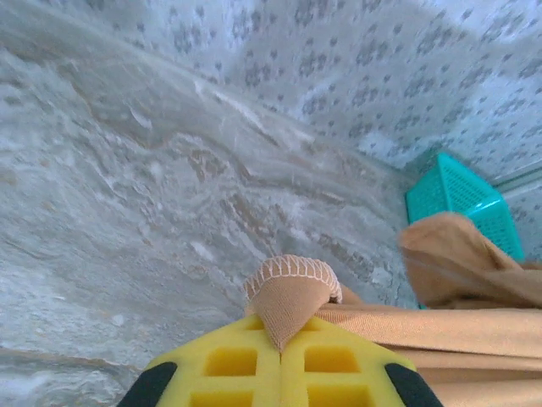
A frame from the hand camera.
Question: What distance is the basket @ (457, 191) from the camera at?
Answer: approx. 71.8 centimeters

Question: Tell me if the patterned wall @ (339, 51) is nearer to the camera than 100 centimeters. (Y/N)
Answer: Y

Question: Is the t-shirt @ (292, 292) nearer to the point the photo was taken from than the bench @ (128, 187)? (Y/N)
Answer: Y

